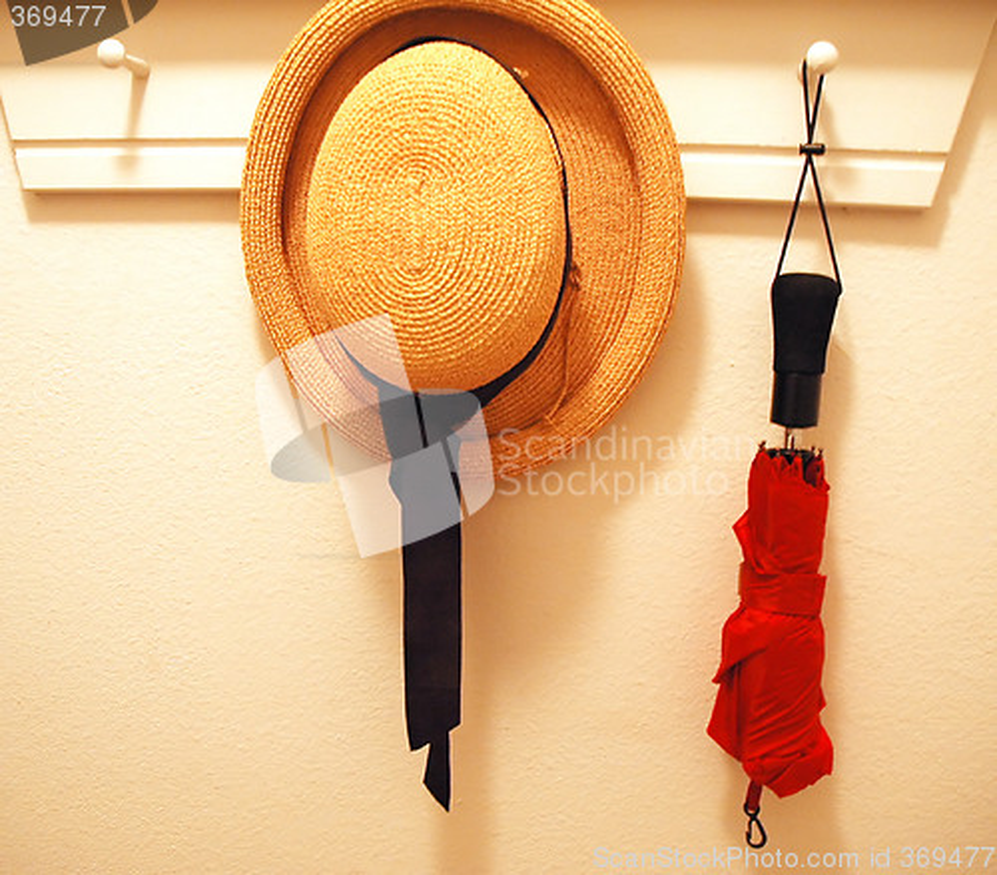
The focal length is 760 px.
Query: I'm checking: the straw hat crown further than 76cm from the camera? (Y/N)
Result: N.
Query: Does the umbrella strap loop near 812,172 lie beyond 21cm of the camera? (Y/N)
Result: Y.
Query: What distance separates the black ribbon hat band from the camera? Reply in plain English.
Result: The distance between the lens and the black ribbon hat band is 51.9cm.
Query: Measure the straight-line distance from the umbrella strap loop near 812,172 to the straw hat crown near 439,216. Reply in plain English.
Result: The umbrella strap loop near 812,172 and the straw hat crown near 439,216 are 24.9cm apart.
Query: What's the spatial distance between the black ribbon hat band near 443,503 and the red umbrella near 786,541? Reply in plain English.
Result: A string stretched from the black ribbon hat band near 443,503 to the red umbrella near 786,541 would measure 22.5cm.
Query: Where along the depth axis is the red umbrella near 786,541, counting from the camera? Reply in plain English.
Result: The camera is separated from the red umbrella near 786,541 by 48.3cm.
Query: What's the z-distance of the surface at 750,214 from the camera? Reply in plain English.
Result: The surface at 750,214 appears at a camera distance of 51.7cm.
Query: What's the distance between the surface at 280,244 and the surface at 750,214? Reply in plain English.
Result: The surface at 750,214 lies at a distance from the surface at 280,244 of about 32.0cm.
